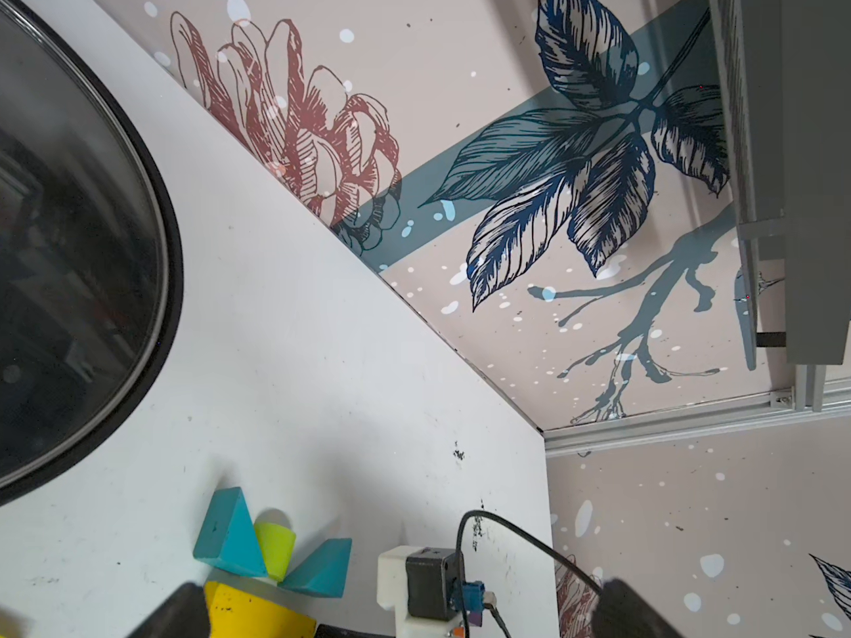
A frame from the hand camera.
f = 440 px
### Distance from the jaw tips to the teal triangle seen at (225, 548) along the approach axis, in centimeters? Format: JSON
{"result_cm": 13}

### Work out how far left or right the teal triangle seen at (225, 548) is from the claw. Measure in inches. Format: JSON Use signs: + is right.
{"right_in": -4}

